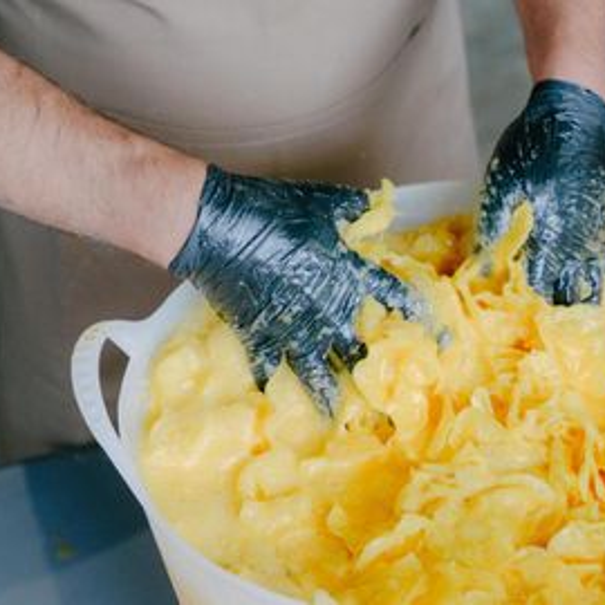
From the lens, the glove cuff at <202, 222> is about 123.3 cm away.
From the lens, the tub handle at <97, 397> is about 116.8 cm away.
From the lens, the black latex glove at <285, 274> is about 124.7 cm away.
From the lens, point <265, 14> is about 142.5 cm away.
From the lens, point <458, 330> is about 127.7 cm away.
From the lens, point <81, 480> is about 137.0 cm away.
